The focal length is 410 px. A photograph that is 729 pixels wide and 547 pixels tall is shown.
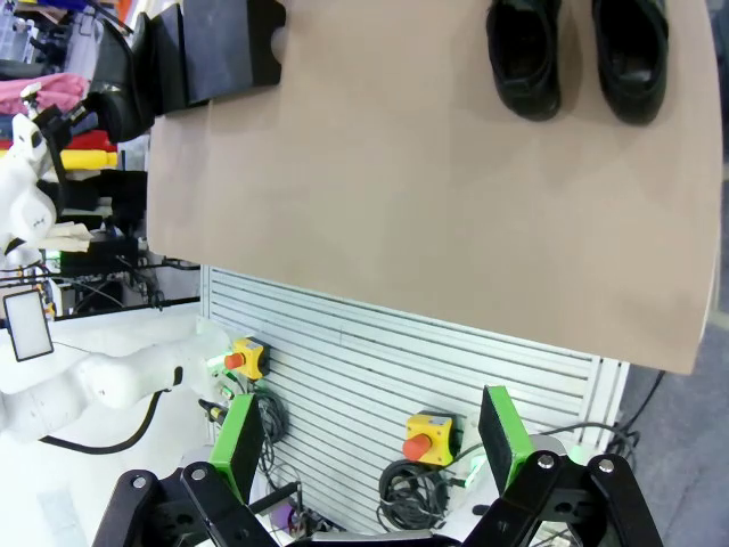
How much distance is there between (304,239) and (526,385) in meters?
0.43

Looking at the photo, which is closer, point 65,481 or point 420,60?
point 420,60

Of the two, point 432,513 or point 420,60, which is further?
point 432,513

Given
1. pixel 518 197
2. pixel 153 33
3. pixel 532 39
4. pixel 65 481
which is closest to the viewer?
pixel 532 39

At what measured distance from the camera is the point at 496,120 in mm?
463

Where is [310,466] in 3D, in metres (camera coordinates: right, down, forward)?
(-0.136, 0.451, 0.937)

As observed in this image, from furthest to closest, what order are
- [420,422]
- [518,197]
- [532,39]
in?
1. [420,422]
2. [518,197]
3. [532,39]

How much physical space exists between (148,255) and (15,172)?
271.3 centimetres

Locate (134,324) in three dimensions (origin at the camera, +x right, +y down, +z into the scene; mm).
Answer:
(-760, 139, 1211)

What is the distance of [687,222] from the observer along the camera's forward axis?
34.6 cm

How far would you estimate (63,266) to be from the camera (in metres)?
2.46

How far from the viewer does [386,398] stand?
779mm

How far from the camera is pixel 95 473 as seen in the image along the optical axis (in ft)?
3.48

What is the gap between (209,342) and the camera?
1.00m

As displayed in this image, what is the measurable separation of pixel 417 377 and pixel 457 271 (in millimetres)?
283

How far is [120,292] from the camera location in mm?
3518

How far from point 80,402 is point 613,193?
1022mm

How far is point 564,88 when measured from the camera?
1.334ft

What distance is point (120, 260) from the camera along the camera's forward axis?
9.427 feet

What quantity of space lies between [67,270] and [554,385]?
3156 millimetres

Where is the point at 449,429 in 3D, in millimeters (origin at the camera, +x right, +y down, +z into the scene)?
(139, 245, 652)

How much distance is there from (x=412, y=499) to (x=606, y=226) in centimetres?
61.1
